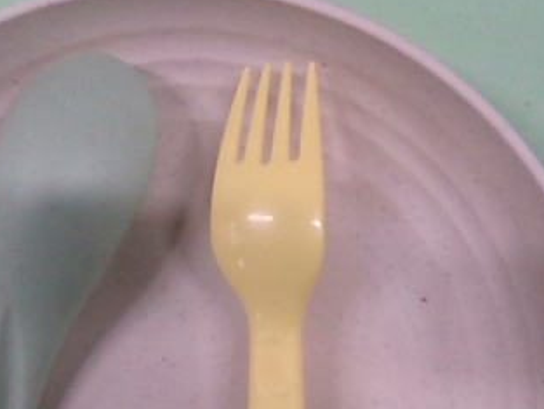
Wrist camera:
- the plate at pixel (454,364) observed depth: 0.165 m
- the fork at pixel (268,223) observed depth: 0.153 m
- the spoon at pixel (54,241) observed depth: 0.150 m
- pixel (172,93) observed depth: 0.168 m
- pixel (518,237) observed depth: 0.152 m
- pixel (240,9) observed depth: 0.152 m
